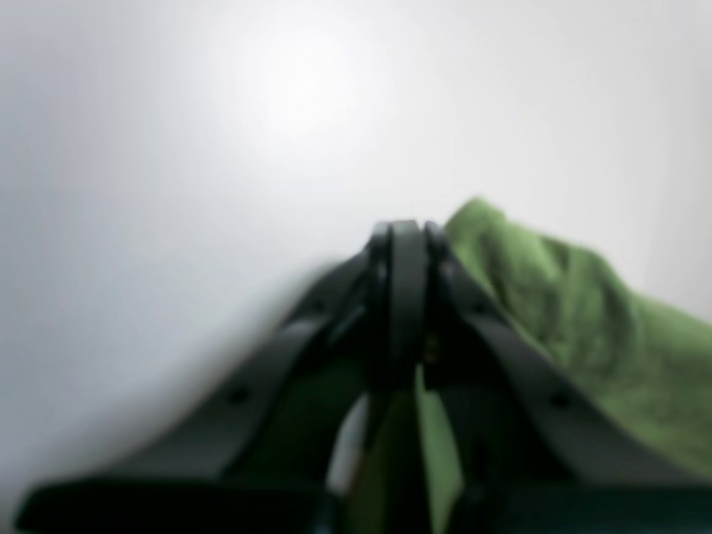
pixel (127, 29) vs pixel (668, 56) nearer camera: Pixel (127, 29)
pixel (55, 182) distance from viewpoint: 0.104 meters
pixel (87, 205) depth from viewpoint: 0.106 meters
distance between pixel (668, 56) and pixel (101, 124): 0.253 meters
